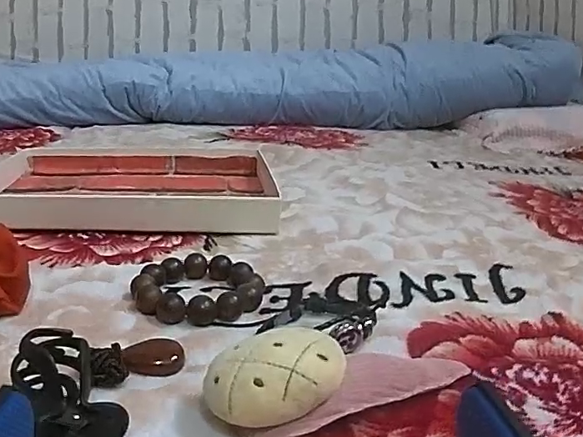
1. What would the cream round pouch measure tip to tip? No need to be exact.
roughly 61 mm
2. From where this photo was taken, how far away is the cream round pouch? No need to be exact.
roughly 196 mm
